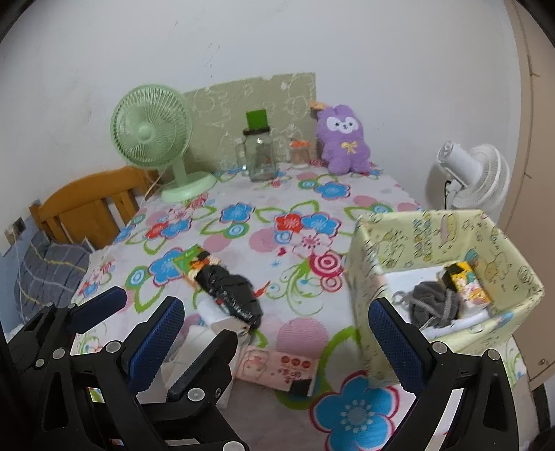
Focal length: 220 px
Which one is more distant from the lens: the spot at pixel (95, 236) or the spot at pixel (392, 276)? Of the spot at pixel (95, 236) and the spot at pixel (392, 276), the camera is farther from the spot at pixel (95, 236).
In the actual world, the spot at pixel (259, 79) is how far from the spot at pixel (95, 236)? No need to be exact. As the crow flies, the spot at pixel (259, 79) to the spot at pixel (95, 236) is 0.96 m.
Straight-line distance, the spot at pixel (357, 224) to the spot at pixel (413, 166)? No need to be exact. distance from the spot at pixel (357, 224) to the spot at pixel (413, 166) is roughly 0.69 m
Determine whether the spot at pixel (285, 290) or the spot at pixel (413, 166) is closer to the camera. Measured from the camera, the closer of the spot at pixel (285, 290) and the spot at pixel (413, 166) is the spot at pixel (285, 290).
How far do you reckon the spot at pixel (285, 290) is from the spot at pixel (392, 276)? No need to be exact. The distance from the spot at pixel (285, 290) to the spot at pixel (392, 276) is 0.14 m.
